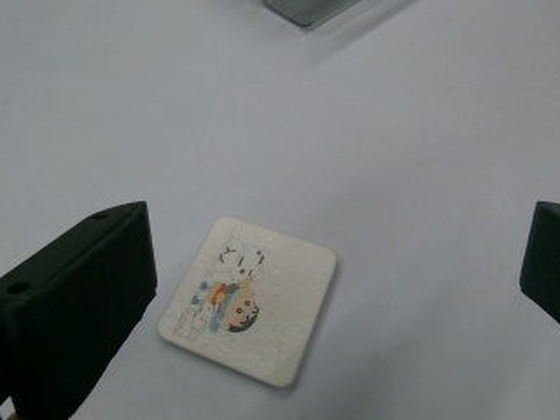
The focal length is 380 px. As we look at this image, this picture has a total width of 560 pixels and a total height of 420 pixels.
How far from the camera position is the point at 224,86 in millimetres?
228

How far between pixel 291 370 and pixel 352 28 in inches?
8.19

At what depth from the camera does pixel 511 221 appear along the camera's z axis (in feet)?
0.52

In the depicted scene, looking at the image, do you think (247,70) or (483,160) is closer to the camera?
(483,160)

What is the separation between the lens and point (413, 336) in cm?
14.1

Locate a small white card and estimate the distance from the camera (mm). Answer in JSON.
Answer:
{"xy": [249, 296], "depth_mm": 154}

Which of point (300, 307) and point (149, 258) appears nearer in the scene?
point (149, 258)

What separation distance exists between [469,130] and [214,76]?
15.0cm

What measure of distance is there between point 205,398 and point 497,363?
0.11 meters

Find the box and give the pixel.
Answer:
[305, 7]

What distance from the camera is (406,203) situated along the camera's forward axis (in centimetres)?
17.1

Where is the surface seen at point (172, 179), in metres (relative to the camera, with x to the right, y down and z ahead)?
(-0.054, -0.015, 0.197)

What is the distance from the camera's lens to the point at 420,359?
0.14 m

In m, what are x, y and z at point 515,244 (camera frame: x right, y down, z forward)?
(0.100, 0.015, 0.154)

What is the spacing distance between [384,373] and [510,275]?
0.07m

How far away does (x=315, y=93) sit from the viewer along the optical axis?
215 millimetres

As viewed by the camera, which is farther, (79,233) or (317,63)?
(317,63)

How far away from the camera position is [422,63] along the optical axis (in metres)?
0.22

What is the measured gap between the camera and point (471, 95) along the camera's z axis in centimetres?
20.0
